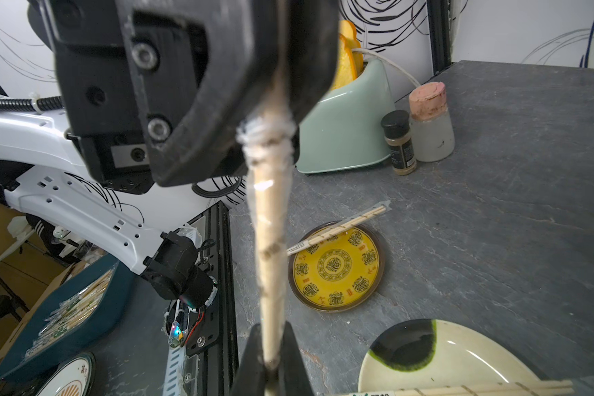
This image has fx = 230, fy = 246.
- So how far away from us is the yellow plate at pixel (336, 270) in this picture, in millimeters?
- roughly 358mm
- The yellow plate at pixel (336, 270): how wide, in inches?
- roughly 5.6in
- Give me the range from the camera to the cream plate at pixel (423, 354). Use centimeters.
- roughly 24.0cm
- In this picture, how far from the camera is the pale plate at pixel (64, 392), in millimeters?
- roughly 470mm
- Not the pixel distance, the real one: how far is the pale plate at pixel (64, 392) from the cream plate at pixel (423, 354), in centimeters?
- roughly 66.5cm
